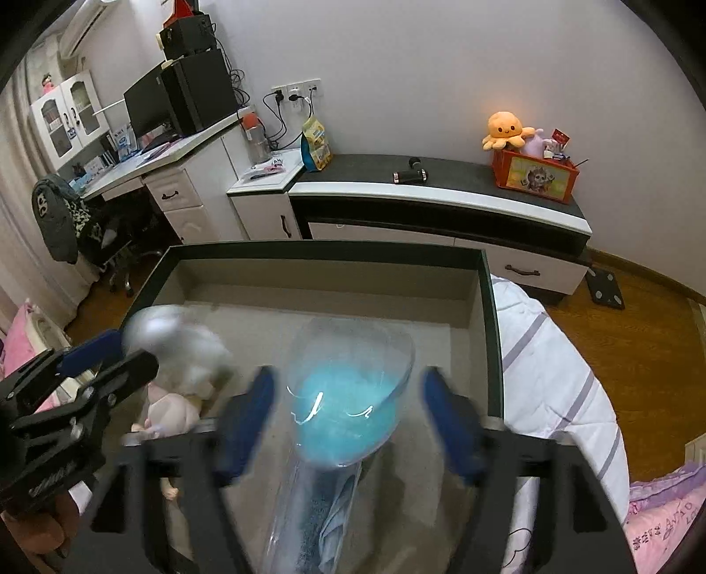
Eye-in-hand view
I want to know how far the spot at pixel <206, 394> is from the camera. (Unit: m)

0.173m

Camera-to-spot at pixel <549, 384> range (m)?

0.150m

depth of the spot at pixel <223, 169>
(Unit: m)

0.979m

